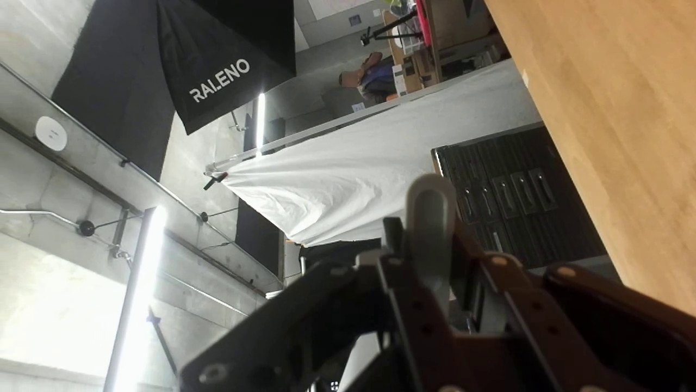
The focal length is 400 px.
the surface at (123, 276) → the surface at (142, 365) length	0.58 m
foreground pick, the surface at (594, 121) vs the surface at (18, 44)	The surface at (594, 121)
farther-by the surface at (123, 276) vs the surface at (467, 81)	0.73 m
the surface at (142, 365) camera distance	2.54 m
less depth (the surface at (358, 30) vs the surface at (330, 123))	The surface at (330, 123)
